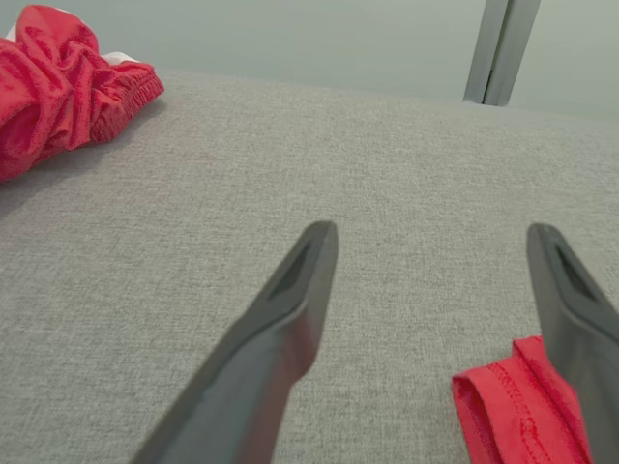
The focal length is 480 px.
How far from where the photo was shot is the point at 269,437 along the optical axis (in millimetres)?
76

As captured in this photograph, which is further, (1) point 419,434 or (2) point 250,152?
(2) point 250,152

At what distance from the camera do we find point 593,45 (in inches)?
24.52

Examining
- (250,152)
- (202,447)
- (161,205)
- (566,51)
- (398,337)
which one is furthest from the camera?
(566,51)

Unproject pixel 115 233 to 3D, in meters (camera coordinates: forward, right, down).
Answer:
(0.256, -0.093, 0.000)

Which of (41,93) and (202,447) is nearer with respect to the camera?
(202,447)

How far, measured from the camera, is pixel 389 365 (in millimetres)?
196

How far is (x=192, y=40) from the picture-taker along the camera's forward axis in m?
0.71

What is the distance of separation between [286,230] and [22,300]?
0.12 m

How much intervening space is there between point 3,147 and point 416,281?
21.4cm

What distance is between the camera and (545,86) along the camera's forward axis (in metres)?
0.68

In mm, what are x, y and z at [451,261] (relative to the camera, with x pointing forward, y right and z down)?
(239, 74, 16)

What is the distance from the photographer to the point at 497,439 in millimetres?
159

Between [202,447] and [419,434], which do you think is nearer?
[202,447]

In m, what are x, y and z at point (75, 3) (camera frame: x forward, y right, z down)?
(0.697, -0.312, -0.311)

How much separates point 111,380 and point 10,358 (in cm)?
4.2

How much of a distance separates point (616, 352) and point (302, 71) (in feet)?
2.30

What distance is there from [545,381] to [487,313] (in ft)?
0.16

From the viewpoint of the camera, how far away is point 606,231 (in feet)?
0.84

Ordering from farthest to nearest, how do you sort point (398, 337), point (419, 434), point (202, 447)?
point (398, 337) → point (419, 434) → point (202, 447)

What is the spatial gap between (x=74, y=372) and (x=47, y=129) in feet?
0.44

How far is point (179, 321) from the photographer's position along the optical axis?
0.22m

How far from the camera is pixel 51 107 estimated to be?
0.877 feet
